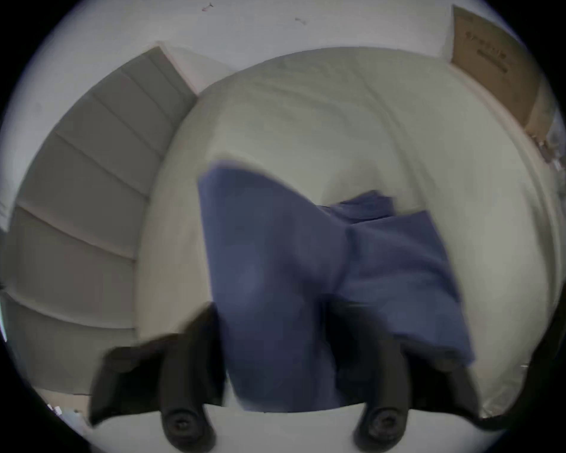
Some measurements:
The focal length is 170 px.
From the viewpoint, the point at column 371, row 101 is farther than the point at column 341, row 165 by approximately 3.4 cm.
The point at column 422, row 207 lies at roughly 15.7 cm from the camera.
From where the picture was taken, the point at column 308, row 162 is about 22.5 cm away.
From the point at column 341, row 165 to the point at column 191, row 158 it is 31.8 cm.
